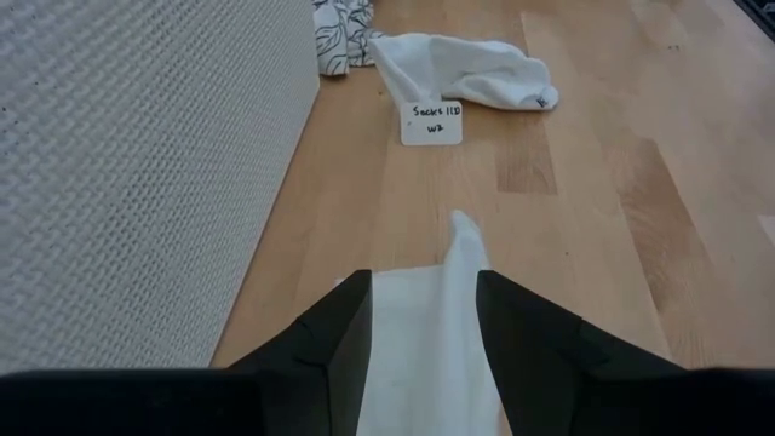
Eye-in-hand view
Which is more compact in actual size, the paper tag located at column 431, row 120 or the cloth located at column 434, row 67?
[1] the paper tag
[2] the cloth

1

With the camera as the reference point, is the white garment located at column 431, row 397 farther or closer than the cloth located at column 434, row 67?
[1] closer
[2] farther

1

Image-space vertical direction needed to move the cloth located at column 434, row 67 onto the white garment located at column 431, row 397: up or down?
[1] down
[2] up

1

